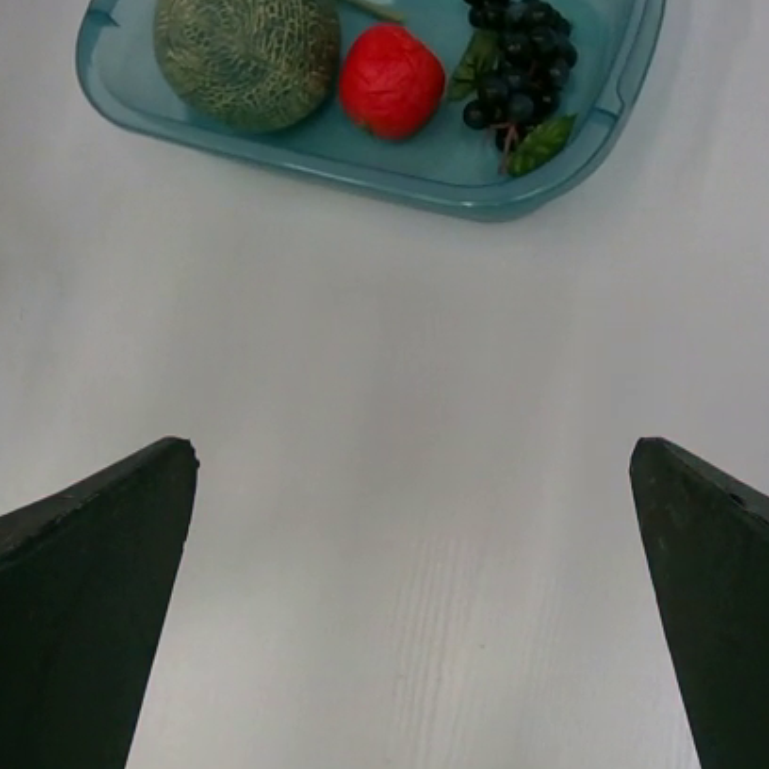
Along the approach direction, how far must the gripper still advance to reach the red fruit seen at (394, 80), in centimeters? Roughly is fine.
Approx. 34 cm.

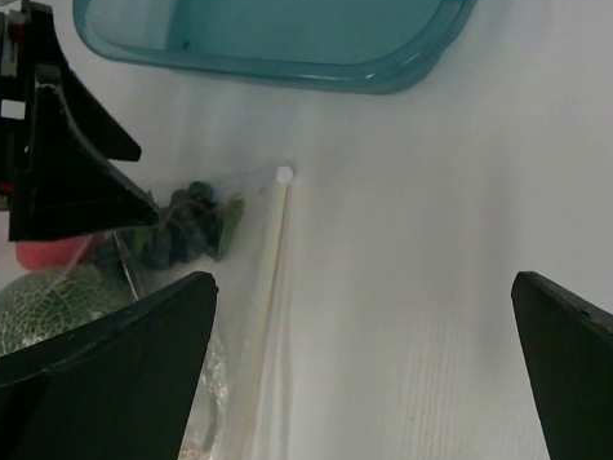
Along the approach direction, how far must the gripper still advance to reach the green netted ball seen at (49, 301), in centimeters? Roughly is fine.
Approx. 11 cm.

